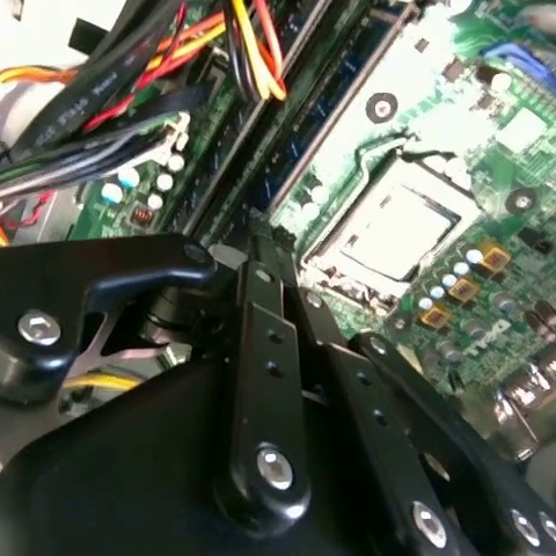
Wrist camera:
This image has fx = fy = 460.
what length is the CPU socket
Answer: close to 6.5 cm
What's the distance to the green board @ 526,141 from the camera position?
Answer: Roughly 17.2 cm.
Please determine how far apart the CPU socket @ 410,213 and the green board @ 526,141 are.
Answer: approx 4.9 cm
